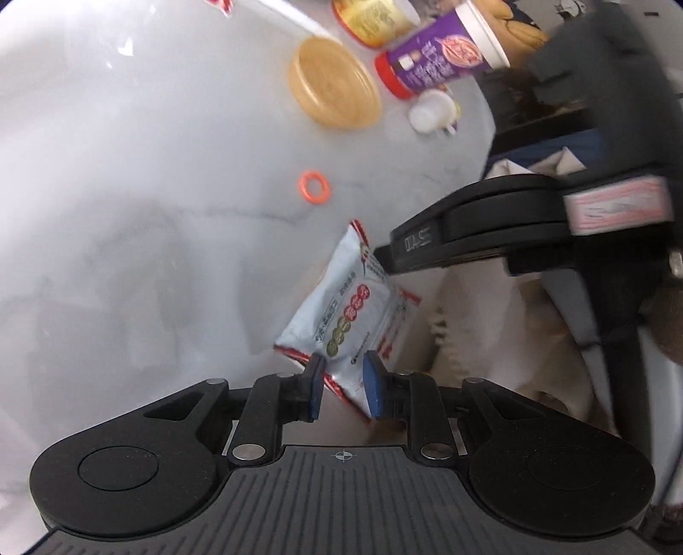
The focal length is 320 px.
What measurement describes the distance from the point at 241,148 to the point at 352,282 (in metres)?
0.104

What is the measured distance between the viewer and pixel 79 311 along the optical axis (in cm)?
9.5

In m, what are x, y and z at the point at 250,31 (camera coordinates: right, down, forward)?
(-0.065, -0.176, 0.167)

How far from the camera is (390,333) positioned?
223 millimetres

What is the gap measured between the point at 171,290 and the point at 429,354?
0.216 m

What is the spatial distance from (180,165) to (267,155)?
0.054 metres

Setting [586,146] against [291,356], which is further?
[586,146]

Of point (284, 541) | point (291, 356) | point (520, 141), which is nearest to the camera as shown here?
point (284, 541)

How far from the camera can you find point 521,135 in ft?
4.674

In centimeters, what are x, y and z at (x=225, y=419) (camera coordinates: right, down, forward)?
(-3.4, 4.0, 8.2)

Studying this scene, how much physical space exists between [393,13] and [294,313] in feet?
0.945

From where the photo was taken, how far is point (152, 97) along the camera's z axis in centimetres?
12.1

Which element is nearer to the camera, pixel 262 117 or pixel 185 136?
pixel 185 136

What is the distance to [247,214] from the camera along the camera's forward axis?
0.159 meters

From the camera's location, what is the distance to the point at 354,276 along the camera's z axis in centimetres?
19.9

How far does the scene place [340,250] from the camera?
19.8 cm

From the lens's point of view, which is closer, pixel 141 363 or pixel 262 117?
pixel 141 363

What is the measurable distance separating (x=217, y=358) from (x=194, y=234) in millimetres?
59

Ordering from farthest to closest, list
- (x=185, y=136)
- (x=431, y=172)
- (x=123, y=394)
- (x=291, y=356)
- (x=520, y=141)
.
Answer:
(x=520, y=141) > (x=431, y=172) > (x=291, y=356) > (x=185, y=136) > (x=123, y=394)

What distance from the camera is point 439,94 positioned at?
292mm

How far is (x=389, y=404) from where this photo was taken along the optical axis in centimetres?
9.8

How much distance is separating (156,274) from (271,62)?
162mm

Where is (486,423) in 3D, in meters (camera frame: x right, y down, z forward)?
(0.036, 0.035, 0.068)
